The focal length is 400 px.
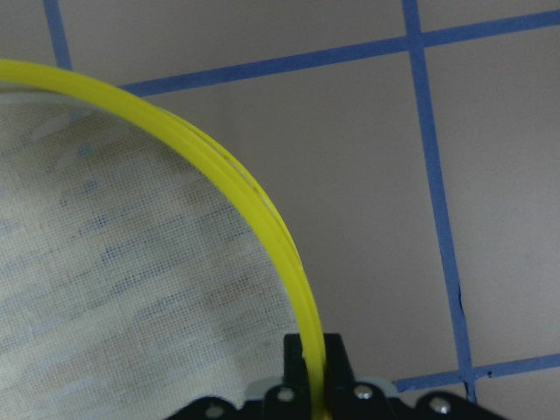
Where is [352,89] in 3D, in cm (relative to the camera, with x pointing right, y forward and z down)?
(4.5, 27.2, -7.9)

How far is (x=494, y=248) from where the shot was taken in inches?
11.07

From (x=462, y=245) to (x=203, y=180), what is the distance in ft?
0.611

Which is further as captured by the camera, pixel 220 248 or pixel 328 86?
pixel 328 86

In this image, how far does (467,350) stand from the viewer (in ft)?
0.948

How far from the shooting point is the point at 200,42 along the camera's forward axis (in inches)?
10.62

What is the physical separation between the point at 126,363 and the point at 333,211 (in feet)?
0.519

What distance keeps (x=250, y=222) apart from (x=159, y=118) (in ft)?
0.147

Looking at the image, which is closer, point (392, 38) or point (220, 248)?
point (220, 248)

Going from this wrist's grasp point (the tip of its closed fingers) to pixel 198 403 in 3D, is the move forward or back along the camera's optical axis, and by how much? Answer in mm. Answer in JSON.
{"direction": "back", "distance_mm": 53}

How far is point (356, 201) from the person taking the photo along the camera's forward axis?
279mm

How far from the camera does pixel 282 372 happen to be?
0.205 meters

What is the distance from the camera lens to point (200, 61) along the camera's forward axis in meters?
0.271

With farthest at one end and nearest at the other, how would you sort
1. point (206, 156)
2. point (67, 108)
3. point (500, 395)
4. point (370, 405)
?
point (500, 395)
point (67, 108)
point (206, 156)
point (370, 405)

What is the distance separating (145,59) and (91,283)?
150 millimetres

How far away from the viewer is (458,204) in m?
0.278

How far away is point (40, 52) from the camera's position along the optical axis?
272 millimetres

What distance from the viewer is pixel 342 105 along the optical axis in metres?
0.273

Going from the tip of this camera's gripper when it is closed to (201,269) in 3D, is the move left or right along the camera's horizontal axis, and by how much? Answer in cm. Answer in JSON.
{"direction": "left", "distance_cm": 5.6}

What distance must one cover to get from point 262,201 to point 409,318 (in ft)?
0.622

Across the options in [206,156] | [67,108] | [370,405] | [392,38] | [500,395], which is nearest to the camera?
[370,405]

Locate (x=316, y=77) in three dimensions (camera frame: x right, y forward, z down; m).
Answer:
(0.021, 0.271, -0.087)

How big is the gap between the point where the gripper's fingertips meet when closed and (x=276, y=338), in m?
0.050

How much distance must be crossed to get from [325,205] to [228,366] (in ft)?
0.401

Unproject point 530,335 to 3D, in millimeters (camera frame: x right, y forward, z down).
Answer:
(175, 287, 91)

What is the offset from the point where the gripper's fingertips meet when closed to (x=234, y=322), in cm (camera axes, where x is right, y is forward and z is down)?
(-3.8, 5.7, 0.2)

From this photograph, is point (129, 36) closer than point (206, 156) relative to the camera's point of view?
No
